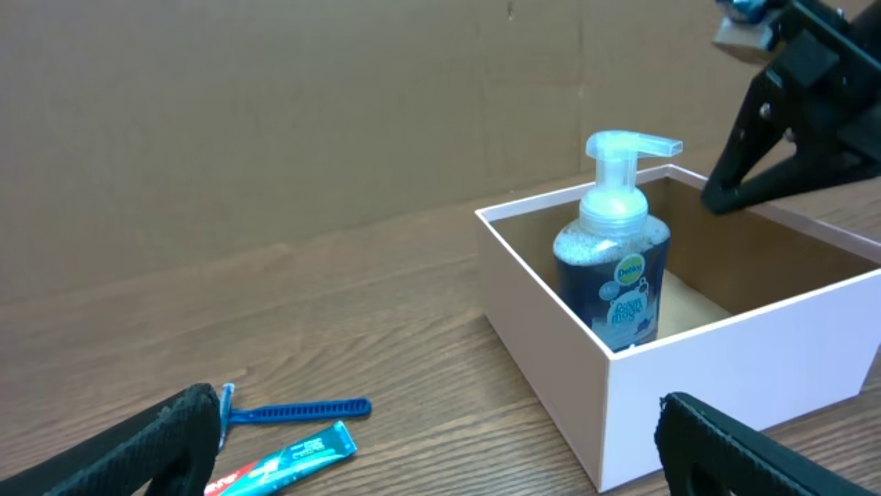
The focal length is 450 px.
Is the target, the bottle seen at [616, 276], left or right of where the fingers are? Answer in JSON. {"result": "right"}
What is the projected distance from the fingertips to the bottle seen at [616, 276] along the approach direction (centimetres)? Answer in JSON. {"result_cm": 17.5}
